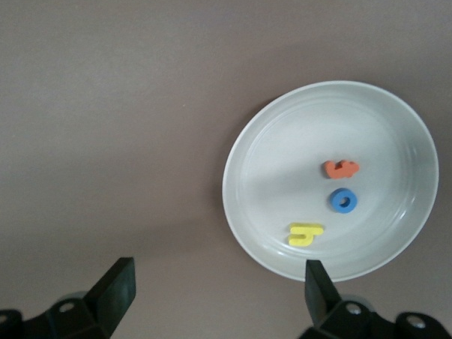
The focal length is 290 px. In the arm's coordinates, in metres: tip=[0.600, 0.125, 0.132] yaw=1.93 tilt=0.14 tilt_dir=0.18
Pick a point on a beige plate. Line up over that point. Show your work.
Beige plate: at (255, 205)
Where the gripper would land: (231, 193)
Offset right in the image ≈ 0.022 m
Offset up in the image ≈ -0.016 m
Image right, in the arm's axes = (cos(yaw), sin(yaw)) = (cos(1.93), sin(1.93)) = (-0.352, 0.936)
Image up, in the arm's axes = (-sin(yaw), cos(yaw)) = (-0.936, -0.352)
Move = offset right × image right + offset up × image up = 0.022 × (-0.352, 0.936) + (-0.016) × (-0.936, -0.352) = (0.007, 0.026) m
Goal = tip + move = (0.600, 0.125) + (0.007, 0.026) = (0.607, 0.151) m
Length of the move = √(0.007² + 0.026²) = 0.027 m
Lined up already (within 0.02 m)? 0.027 ≥ 0.02, so no
